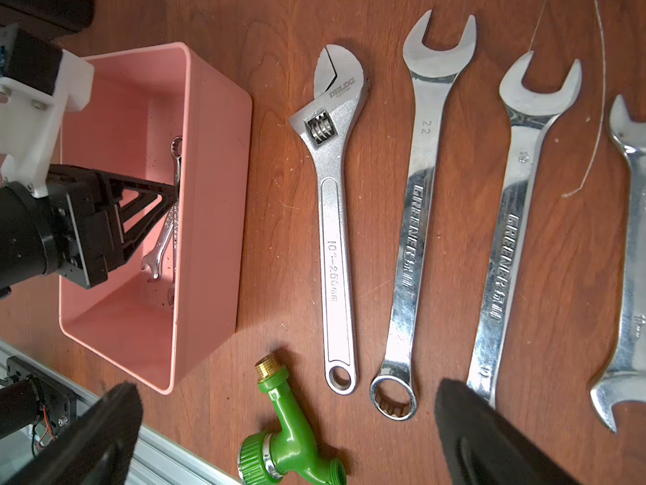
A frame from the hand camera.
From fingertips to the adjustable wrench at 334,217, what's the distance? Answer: I estimate 155 millimeters.
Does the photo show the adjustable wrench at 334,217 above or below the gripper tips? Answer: In the photo, the adjustable wrench at 334,217 is above the gripper tips.
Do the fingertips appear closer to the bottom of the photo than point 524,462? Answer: No.
